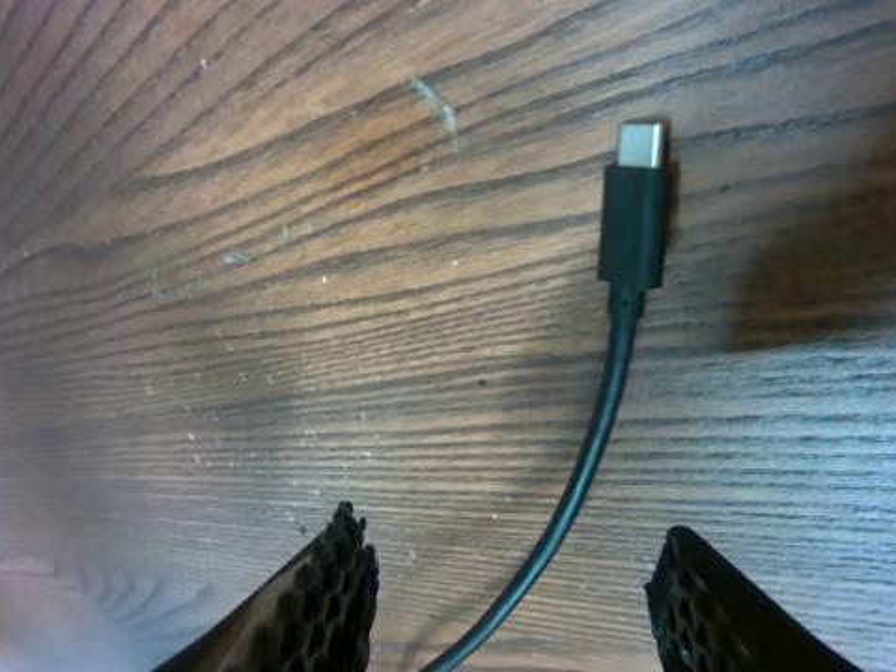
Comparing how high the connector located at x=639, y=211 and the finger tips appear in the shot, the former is higher.
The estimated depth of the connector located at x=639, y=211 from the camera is 10.0 cm.
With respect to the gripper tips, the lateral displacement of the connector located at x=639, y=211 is 1.9 cm to the right.
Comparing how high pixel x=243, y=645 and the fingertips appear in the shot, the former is lower.
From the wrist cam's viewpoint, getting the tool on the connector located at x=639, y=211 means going up.
